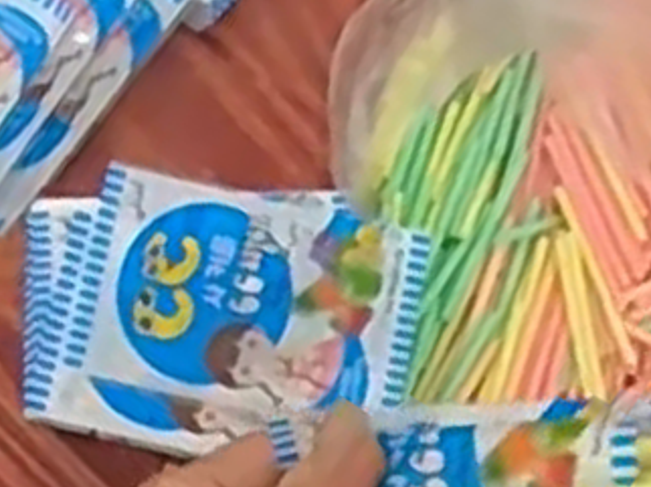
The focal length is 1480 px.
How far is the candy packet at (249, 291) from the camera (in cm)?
45.7
